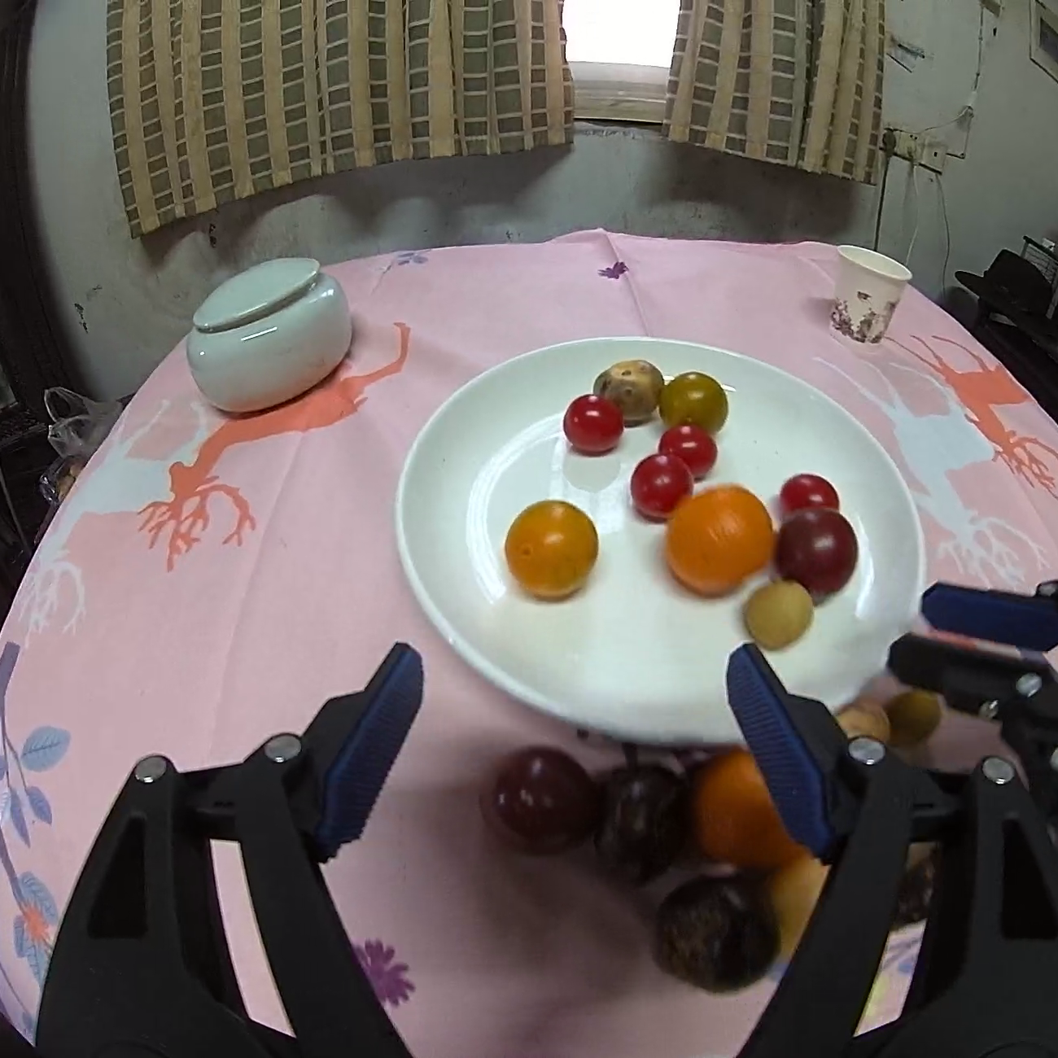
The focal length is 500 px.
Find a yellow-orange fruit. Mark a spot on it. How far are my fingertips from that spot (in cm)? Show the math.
Where the fingertips would meet: at (571, 647), depth ≈ 13.1 cm
Yellow-orange fruit: at (551, 550), depth ≈ 19.3 cm
Forward = object depth - fingertip depth = 19.3 - 13.1 = 6.2 cm
Right of the fingertips ≈ -0.8 cm
Down from the fingertips ≈ -2.2 cm
Distance = √(forward² + right² + down²) = √(6.2² + (-0.8)² + (-2.2)²) = 6.6 cm
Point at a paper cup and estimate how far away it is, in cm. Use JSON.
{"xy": [871, 302], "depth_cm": 34.5}
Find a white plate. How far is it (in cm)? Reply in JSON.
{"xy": [492, 456], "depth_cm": 26.6}
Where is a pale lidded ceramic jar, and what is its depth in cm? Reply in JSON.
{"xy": [268, 343], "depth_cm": 28.2}
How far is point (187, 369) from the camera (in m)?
0.356
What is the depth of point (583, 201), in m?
0.852
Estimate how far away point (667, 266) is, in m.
0.458
